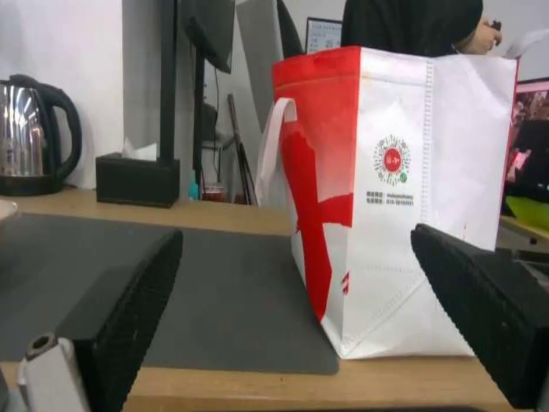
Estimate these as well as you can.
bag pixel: (401,200)
